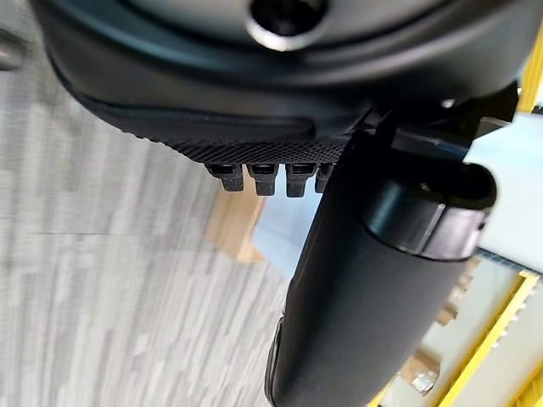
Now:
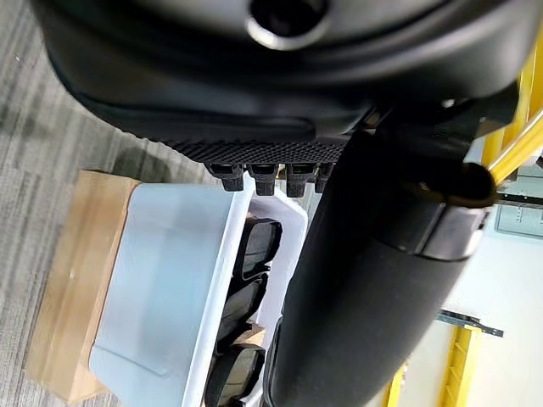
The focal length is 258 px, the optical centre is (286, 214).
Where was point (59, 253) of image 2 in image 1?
hidden
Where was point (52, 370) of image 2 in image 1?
[232, 229]
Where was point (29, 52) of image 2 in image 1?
out of view
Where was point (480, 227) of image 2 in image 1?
on the gripper
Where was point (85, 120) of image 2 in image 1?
hidden
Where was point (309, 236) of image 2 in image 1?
on the gripper
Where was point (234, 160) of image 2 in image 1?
on the gripper
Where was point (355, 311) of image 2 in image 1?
on the gripper
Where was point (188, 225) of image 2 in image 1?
hidden
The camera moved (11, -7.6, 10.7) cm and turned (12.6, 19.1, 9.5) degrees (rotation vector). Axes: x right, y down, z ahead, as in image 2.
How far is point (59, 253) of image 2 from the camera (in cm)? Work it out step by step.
In image 1: hidden, so can't triangulate
Depth by eye ≈ 55.0 cm
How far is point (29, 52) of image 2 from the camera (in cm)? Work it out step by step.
In image 1: out of view, so can't triangulate
Depth by eye ≈ 47.7 cm
